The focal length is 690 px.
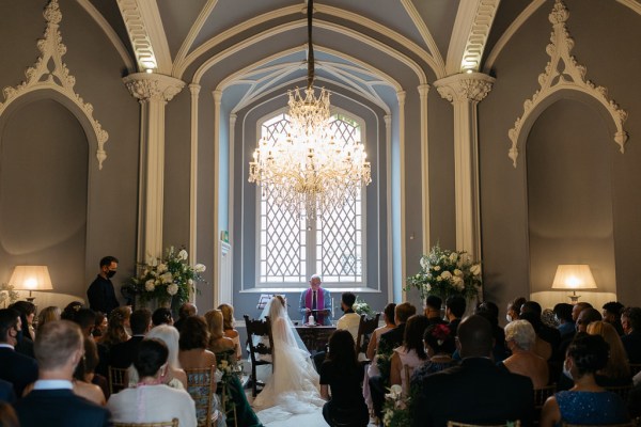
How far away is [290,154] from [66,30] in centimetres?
346

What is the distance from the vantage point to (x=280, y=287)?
45.8 feet

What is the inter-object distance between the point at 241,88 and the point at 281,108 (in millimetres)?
1606

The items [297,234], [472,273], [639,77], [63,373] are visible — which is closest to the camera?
[63,373]

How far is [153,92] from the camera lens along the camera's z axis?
1014cm

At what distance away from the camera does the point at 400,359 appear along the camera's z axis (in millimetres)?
5266

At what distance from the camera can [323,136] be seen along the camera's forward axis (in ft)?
33.4

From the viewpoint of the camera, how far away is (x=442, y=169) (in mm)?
10406

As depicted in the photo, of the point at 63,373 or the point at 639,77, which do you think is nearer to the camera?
the point at 63,373

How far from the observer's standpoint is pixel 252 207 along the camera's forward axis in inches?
553

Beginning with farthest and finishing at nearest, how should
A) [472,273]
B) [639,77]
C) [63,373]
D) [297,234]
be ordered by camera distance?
[297,234] → [472,273] → [639,77] → [63,373]

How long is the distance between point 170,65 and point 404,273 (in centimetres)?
477

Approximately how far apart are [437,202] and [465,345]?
7.20 meters

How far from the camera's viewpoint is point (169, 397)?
11.2ft

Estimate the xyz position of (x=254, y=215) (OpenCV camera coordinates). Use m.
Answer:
(-1.33, 0.03, 14.05)

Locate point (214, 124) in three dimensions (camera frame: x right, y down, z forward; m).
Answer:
(-1.72, -1.44, 11.22)

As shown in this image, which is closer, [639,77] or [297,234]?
[639,77]

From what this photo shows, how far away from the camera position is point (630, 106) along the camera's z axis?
8.31 metres

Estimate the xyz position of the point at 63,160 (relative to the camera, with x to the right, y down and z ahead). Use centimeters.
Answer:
(-362, -74, 977)

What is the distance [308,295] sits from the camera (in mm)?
12453

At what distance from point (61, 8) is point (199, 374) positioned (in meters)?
6.24

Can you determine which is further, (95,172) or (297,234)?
(297,234)

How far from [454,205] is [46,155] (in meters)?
5.87
